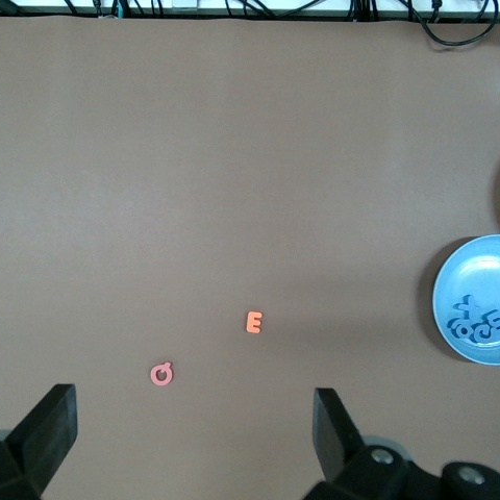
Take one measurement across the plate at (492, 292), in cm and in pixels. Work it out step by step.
Physical size: about 19.5 cm
Edge pixels: (491, 235), (491, 364)
Size in pixels = 364 - 235 = 129 px
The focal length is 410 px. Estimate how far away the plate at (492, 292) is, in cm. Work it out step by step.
Depth = focal length * physical size / size in pixels = 410 * 19.5 / 129 = 62.0 cm
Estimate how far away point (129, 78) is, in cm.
61.3
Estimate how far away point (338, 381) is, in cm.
63.0
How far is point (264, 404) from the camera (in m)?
0.63
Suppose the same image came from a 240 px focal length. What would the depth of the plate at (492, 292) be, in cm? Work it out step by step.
Depth = focal length * physical size / size in pixels = 240 * 19.5 / 129 = 36.3 cm
